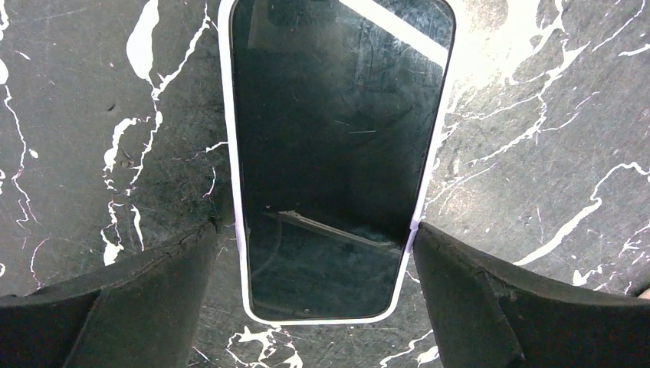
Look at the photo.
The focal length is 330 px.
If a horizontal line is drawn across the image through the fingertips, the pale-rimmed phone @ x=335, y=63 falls above it.
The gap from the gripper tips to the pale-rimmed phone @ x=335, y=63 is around 7 cm.
